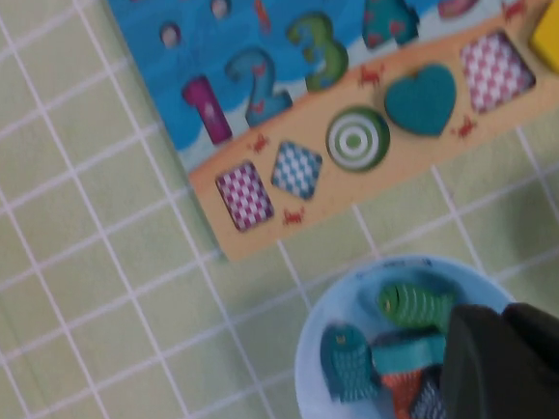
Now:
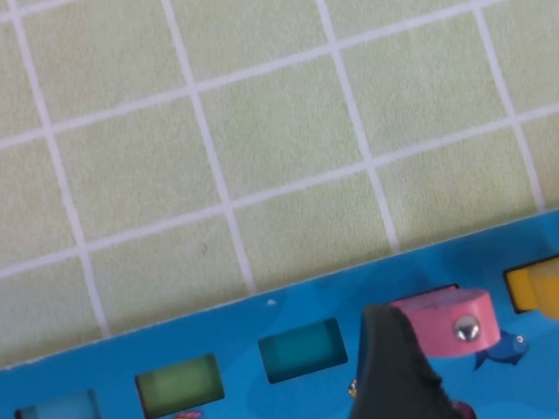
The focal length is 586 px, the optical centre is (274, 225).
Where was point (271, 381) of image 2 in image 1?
out of view
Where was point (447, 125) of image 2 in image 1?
out of view
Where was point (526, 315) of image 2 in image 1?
out of view
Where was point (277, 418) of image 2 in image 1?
out of view
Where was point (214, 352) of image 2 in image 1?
out of view
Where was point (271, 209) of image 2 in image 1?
out of view
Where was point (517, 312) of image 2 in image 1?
out of view
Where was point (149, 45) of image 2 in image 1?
out of view
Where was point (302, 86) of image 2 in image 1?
out of view
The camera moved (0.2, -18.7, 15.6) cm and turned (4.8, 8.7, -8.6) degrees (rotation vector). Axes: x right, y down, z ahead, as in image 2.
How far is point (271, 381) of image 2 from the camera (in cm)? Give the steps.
In image 1: out of view, so can't triangulate
Depth ~ 17.9 cm
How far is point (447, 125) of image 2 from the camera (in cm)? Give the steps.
In image 1: out of view, so can't triangulate
Depth ~ 19.8 cm
